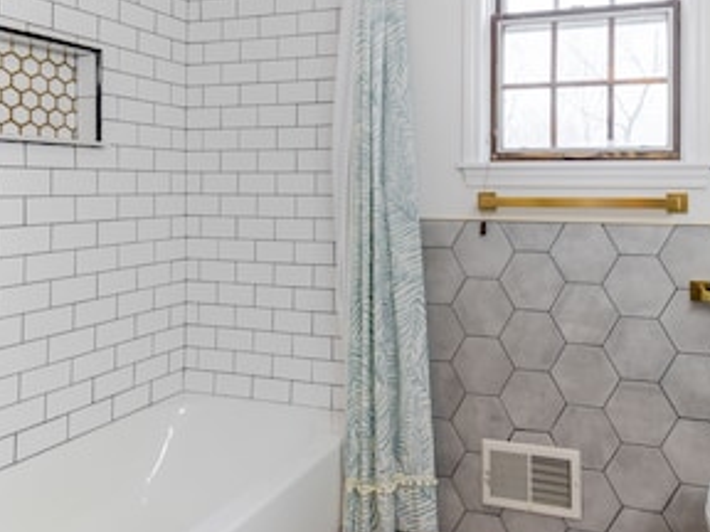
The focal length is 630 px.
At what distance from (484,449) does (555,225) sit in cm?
77

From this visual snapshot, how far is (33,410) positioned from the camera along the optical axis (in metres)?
2.06

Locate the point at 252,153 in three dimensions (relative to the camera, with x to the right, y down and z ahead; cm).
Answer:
(-36, -43, 238)

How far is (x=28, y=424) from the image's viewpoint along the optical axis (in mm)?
2053

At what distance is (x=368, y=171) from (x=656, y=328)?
1002 mm

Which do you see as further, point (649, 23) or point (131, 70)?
point (131, 70)

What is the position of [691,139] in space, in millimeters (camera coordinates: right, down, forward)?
(1010, -378, 1712)

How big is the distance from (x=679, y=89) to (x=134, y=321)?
6.47 ft

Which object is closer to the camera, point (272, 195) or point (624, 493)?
point (624, 493)

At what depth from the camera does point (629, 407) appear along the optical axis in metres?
1.88

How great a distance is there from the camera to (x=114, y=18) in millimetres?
2138

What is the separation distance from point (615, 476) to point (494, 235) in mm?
820

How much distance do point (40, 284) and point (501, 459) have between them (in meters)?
1.51

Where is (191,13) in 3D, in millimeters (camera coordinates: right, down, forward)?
(-620, -991, 2428)

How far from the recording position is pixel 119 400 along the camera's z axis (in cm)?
233

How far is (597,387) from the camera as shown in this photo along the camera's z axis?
1914mm

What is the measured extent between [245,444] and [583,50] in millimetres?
1807

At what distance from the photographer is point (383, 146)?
1941mm

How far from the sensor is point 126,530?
219cm

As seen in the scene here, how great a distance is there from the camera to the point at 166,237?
2.46 m
